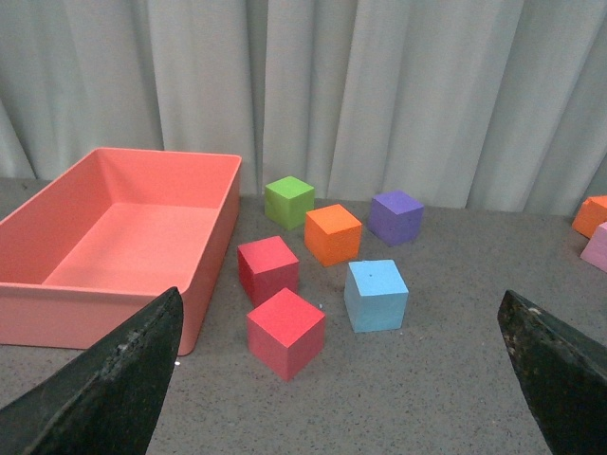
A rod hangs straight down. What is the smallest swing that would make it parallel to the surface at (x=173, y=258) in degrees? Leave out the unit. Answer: 89
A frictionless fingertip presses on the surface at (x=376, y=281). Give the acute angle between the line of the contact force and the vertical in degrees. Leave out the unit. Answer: 1
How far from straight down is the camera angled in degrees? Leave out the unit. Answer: 57
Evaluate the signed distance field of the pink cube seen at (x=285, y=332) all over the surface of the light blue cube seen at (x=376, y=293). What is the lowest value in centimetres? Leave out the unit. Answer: 4.8
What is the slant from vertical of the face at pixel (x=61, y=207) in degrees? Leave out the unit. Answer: 3
